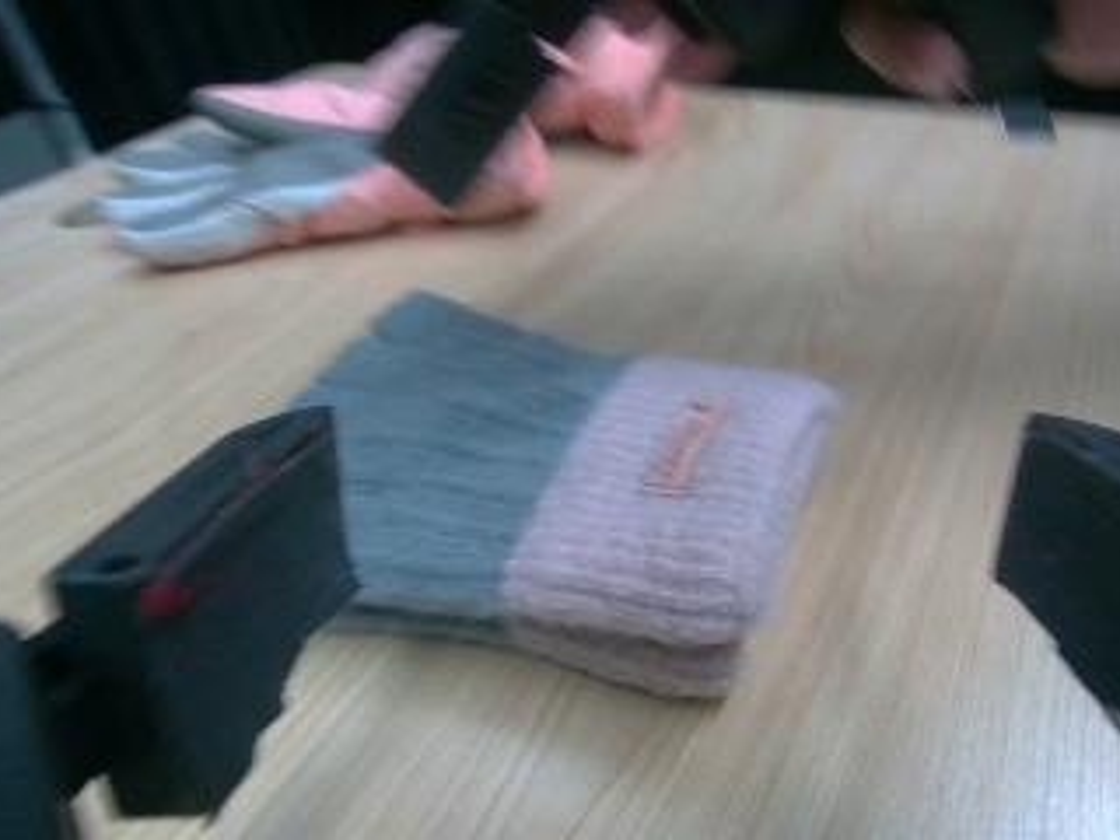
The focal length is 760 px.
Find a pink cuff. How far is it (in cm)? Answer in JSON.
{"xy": [666, 509], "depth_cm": 15.9}
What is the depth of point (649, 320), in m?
0.271
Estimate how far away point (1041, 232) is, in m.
0.295
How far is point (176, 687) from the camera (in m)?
0.064
